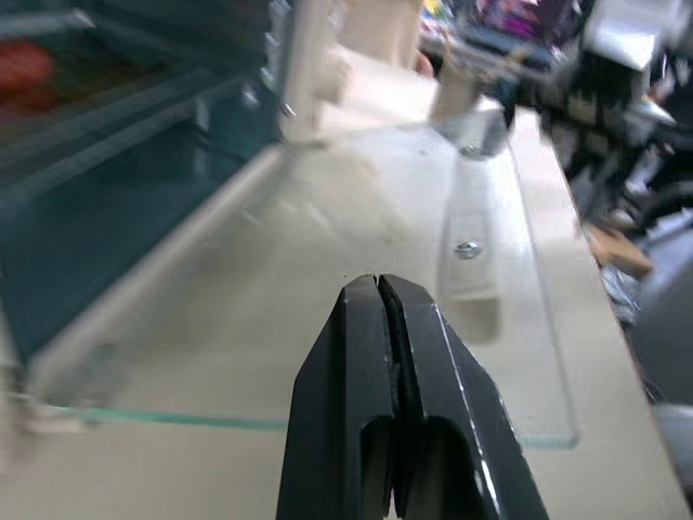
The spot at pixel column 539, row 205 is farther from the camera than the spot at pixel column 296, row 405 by three hundred ten millimetres.
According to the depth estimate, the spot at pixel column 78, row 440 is one hundred fifty-four millimetres from the camera.
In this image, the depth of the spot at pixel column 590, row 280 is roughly three hundred sixteen millimetres.
